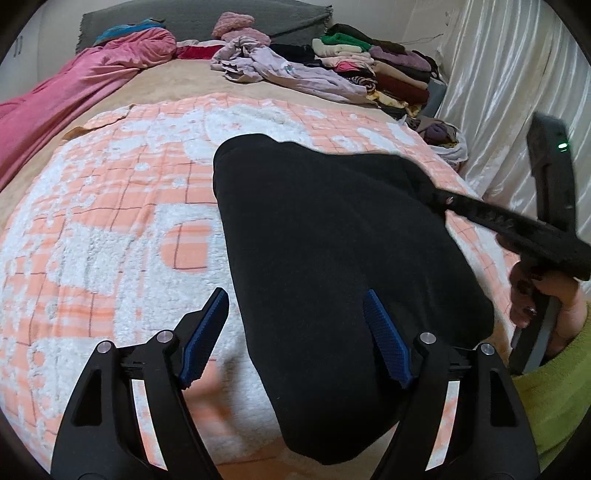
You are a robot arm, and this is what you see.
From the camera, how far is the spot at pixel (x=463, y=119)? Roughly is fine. roughly 124 centimetres
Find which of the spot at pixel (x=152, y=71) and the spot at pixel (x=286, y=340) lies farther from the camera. the spot at pixel (x=152, y=71)
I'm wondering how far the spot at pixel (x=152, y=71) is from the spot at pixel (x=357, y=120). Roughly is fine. roughly 99 centimetres
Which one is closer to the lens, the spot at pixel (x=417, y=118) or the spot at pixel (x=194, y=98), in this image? the spot at pixel (x=194, y=98)
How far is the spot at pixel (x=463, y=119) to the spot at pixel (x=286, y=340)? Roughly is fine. roughly 199 centimetres
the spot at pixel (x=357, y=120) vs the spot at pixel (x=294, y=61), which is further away the spot at pixel (x=294, y=61)
